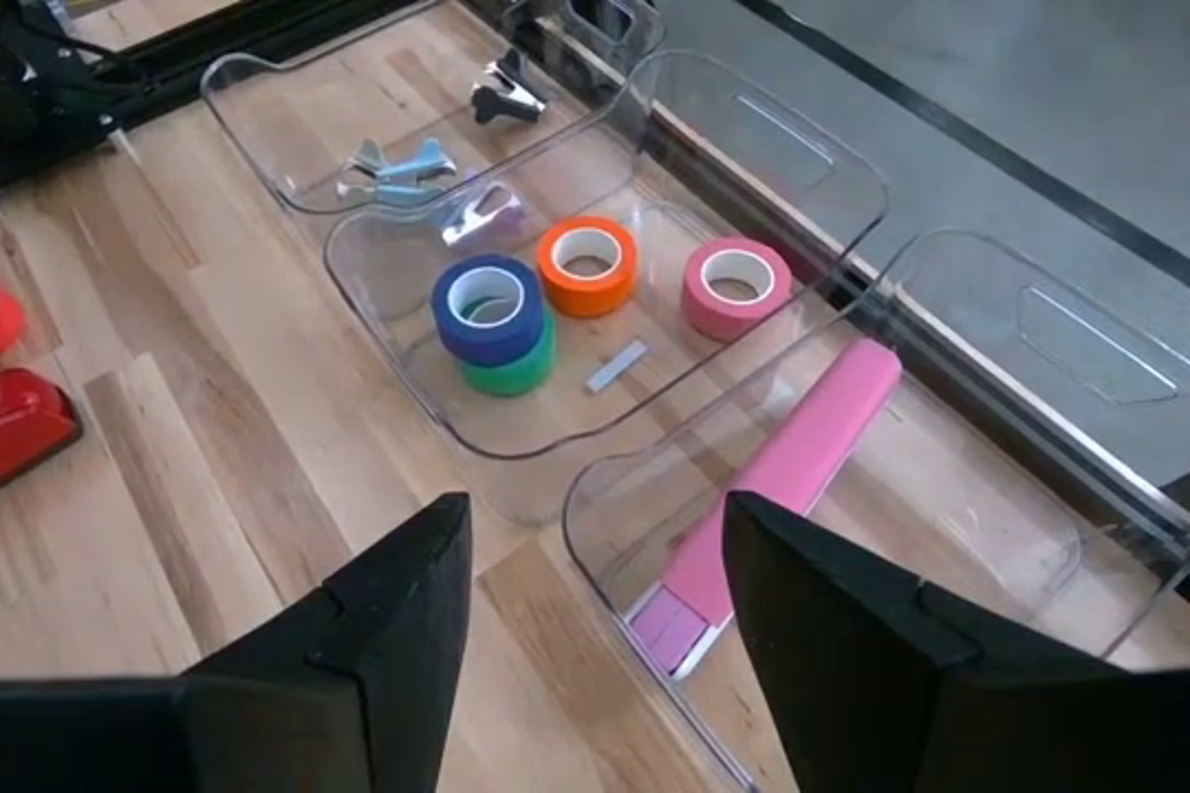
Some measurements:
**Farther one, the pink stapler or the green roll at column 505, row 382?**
the green roll

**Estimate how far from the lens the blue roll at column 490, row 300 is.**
0.416 metres

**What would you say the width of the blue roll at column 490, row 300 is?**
0.061 metres

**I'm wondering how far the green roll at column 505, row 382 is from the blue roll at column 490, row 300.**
0.048 metres

